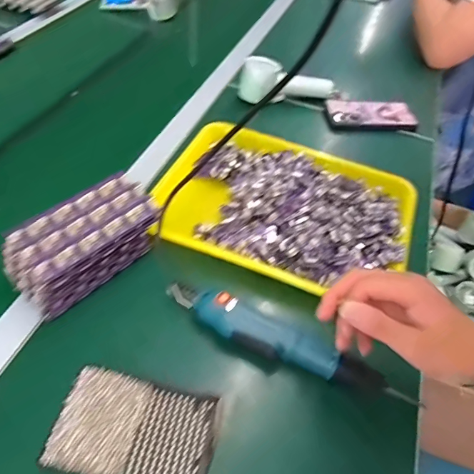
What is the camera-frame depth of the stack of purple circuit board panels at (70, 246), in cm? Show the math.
Edges: (14, 287), (145, 193)
True span across the line of sight ≈ 18.4 cm
Span in pixels = sqrt((145 - 14)^2 + (287 - 193)^2) = 161 px
Focal length ≈ 400 px
Depth = focal length * true span / span in pixels = 400 * 18.4 / 161 = 45.7 cm
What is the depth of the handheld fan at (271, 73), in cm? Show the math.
Edges: (238, 78), (334, 86)
True span across the line of sight ≈ 17.5 cm
Span in pixels = sqrt((334 - 238)^2 + (86 - 78)^2) = 96 px
Depth = focal length * true span / span in pixels = 400 * 17.5 / 96 = 72.9 cm
